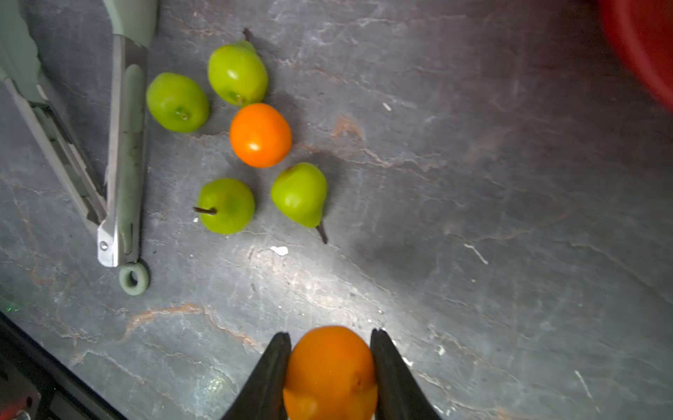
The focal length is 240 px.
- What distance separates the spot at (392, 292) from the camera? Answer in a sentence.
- The camera sees the spot at (392, 292) at a depth of 14.2 cm.
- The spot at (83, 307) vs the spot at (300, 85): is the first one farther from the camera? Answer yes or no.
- yes
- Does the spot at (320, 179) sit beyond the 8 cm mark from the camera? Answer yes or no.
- yes
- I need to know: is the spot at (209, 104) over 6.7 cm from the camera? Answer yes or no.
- yes
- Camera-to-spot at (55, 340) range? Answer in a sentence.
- The distance between the lens and the spot at (55, 340) is 20.3 cm.
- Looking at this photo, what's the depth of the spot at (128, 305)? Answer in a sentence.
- The distance from the camera to the spot at (128, 305) is 18.4 cm.
